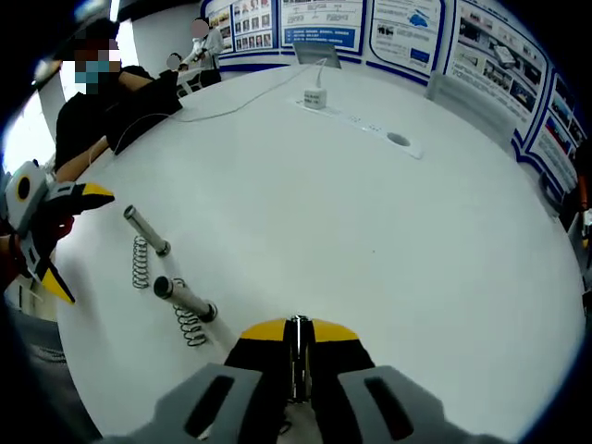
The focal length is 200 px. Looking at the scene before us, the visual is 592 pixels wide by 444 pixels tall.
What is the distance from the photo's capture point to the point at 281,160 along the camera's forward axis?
222 millimetres

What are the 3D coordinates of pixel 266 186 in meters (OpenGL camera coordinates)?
(-0.033, 0.044, -0.196)

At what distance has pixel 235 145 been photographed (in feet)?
0.80

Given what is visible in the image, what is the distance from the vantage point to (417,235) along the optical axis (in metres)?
0.16

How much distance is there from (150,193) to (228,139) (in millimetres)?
138

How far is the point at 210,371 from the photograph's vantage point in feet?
0.17

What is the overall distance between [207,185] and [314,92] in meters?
0.25

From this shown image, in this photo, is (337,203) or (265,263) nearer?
(265,263)

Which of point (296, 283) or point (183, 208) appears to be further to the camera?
point (183, 208)

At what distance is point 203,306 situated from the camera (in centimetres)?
11.1

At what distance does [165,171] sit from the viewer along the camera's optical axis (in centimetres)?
22.1

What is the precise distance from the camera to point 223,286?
5.34 inches

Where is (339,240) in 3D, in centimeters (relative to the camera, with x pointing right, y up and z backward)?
(3.3, -1.0, -15.9)

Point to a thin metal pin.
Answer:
(298,355)

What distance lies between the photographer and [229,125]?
0.29m

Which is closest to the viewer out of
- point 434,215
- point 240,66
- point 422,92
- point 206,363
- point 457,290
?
point 206,363

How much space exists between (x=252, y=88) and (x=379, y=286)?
0.57 meters

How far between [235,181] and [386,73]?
205.2 cm
